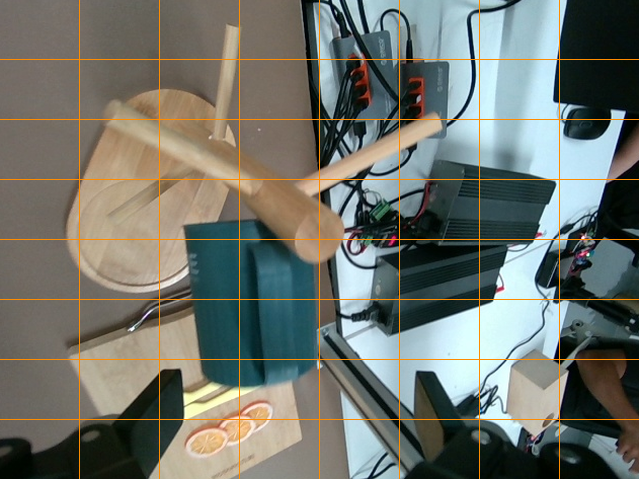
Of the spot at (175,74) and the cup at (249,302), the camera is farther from the spot at (175,74).
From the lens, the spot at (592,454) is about 9.4 centimeters away.
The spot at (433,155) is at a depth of 58.9 centimeters.
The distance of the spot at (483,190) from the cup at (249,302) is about 48.3 centimeters.
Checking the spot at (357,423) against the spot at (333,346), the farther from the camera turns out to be the spot at (357,423).
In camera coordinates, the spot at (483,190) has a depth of 58.6 centimeters.
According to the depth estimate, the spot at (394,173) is 56.4 centimeters from the camera.
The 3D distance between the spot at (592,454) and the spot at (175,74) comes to 40.6 centimeters.
